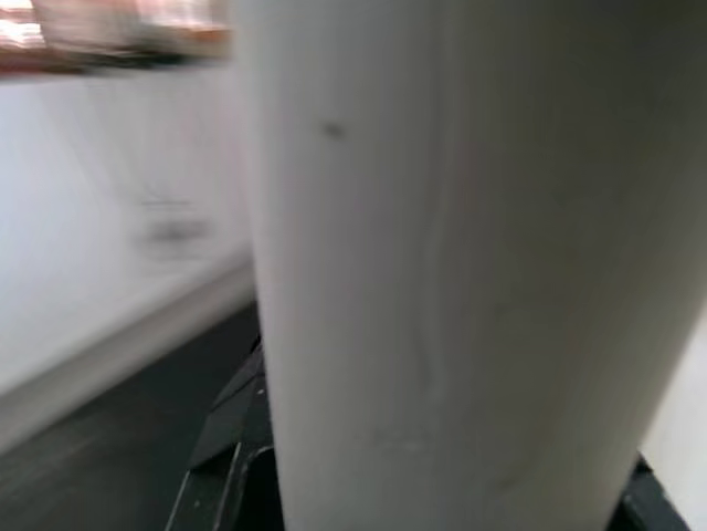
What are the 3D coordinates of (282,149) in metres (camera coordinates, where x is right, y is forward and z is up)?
(-0.008, 0.052, 0.013)

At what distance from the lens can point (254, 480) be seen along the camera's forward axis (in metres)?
0.06

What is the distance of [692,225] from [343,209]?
38 mm

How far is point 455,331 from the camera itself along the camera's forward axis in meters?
0.05

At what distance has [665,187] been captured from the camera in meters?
0.05

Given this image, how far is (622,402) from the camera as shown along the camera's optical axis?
5.5 centimetres

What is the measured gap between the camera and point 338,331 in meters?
0.06

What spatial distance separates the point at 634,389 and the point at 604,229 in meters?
0.02

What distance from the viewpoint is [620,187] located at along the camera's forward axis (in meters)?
0.04

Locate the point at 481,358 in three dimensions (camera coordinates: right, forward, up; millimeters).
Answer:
(15, 51, -11)

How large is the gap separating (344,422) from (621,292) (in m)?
0.04

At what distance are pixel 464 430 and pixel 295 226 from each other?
0.03 meters

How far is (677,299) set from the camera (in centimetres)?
5.0

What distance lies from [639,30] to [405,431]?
0.166ft

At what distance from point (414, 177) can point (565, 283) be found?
2.0cm

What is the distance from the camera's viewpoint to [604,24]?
1.61 inches

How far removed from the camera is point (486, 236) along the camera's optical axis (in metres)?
0.05

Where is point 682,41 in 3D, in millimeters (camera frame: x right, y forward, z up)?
(31, 41, 21)
